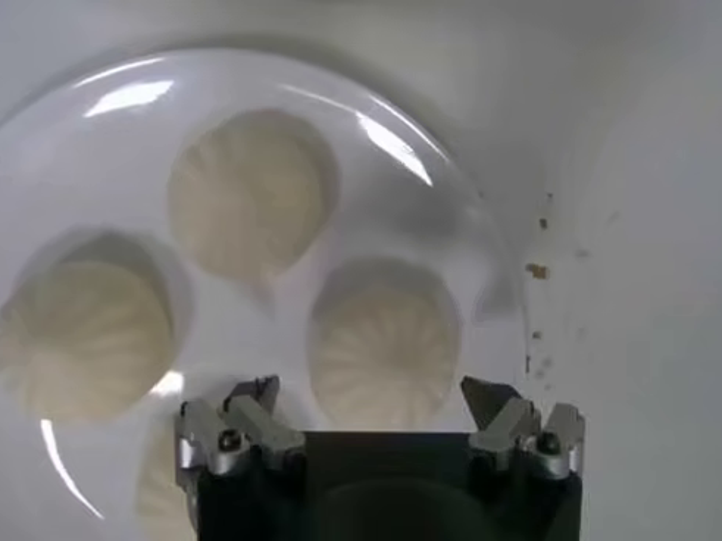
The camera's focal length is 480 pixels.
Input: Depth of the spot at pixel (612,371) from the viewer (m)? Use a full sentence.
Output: Along the camera's viewing axis, the spot at pixel (612,371) is 0.297 m out.
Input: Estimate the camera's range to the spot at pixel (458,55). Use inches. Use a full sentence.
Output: From the viewpoint of this photo, the spot at pixel (458,55) is 11.2 in away.
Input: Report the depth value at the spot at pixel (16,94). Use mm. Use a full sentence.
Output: The depth of the spot at pixel (16,94) is 249 mm.
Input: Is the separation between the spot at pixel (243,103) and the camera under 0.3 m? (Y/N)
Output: Y.
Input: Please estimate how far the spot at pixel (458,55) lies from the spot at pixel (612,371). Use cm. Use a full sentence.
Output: Between the spot at pixel (458,55) and the spot at pixel (612,371), the distance is 21.3 cm.
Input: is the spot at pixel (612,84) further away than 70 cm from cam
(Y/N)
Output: N.
